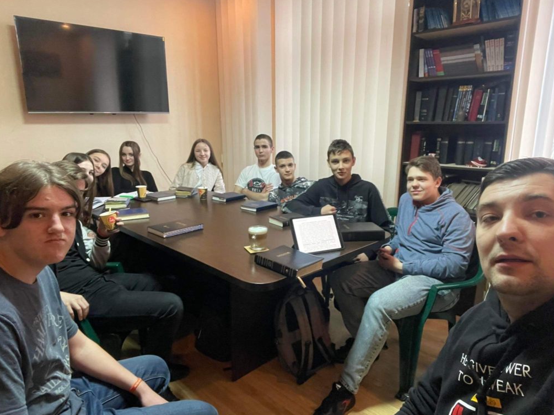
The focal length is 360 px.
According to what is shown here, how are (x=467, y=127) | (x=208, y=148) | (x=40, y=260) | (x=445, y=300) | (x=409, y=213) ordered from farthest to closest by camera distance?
1. (x=208, y=148)
2. (x=467, y=127)
3. (x=409, y=213)
4. (x=445, y=300)
5. (x=40, y=260)

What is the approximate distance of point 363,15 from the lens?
3.09 meters

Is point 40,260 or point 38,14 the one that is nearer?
point 40,260

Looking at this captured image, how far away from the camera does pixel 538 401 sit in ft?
2.16

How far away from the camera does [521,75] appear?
236 centimetres

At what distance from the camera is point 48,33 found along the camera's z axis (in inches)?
131

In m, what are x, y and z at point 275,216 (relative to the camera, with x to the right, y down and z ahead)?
(-0.01, 0.06, 2.12)

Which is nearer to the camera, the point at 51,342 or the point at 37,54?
the point at 51,342

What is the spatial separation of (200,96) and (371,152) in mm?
2453

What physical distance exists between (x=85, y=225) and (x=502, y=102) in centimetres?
283

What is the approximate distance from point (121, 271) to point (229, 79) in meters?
3.09

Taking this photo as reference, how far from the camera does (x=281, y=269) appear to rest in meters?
1.40

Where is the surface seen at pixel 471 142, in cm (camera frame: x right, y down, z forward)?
(146, -49, 270)

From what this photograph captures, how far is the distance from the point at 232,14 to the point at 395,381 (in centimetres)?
410

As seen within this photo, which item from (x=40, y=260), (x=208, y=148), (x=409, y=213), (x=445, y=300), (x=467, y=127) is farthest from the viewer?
(x=208, y=148)

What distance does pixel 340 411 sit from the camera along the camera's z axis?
61.7 inches

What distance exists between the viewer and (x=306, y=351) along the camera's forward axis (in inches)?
72.9

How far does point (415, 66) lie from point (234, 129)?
2381mm

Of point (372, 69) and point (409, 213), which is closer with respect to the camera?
point (409, 213)

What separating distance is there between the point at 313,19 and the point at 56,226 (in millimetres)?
3286

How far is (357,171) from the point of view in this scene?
336 centimetres

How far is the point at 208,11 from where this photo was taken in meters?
4.46

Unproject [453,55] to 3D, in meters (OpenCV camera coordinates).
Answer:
(1.30, -1.12, 2.64)
